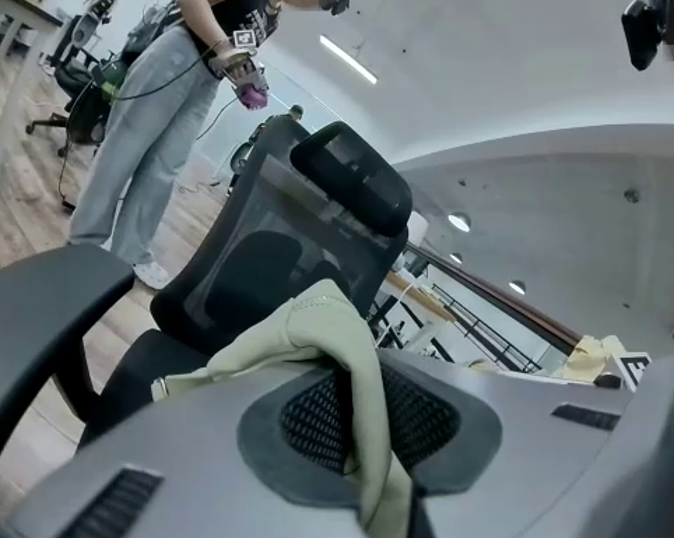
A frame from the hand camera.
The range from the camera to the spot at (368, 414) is 8.4 cm.
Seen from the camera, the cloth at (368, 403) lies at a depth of 8.5 cm.
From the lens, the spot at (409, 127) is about 377.9 cm away.
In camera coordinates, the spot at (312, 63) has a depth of 323.7 cm.
